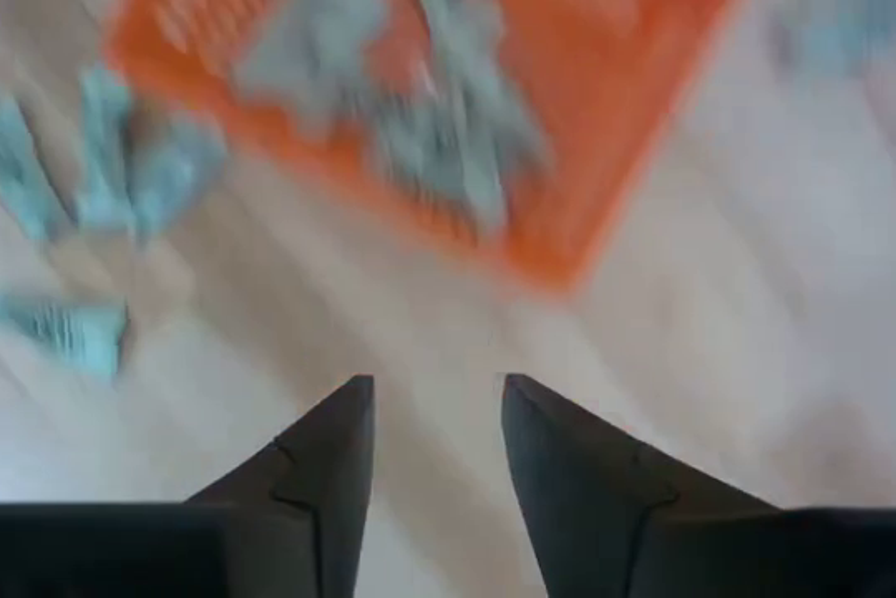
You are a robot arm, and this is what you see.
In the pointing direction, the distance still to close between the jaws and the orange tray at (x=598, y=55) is 12 cm.
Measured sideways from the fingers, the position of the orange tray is 7 cm to the right.
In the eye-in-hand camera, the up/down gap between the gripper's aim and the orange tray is 7 cm up.
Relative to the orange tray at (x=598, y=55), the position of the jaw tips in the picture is lower.
